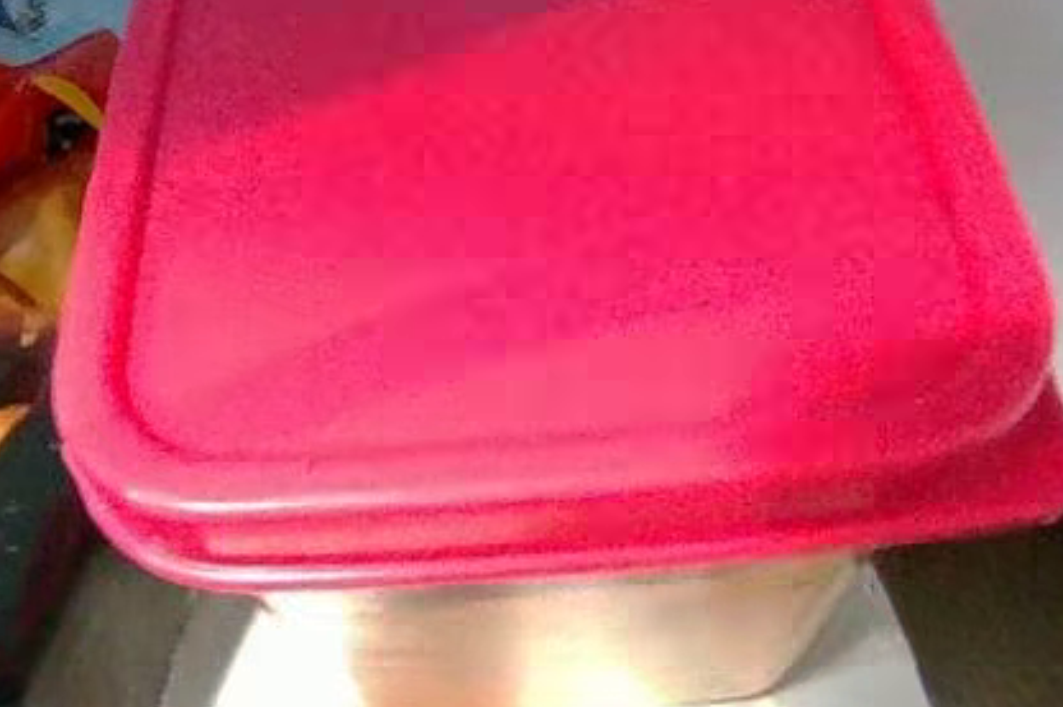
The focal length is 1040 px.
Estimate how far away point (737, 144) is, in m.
0.069
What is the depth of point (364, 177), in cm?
7.0
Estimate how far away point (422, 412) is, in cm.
5.9
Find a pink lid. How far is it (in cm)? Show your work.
Location: (553, 220)
Opposite edges: (93, 185), (967, 96)
Size in pixels = sqrt((967 - 93)^2 + (185 - 96)^2) = 879 px
Actual size ≈ 6.0 cm
Depth = focal length * actual size / size in pixels = 1040 * 6.0 / 879 = 7.1 cm
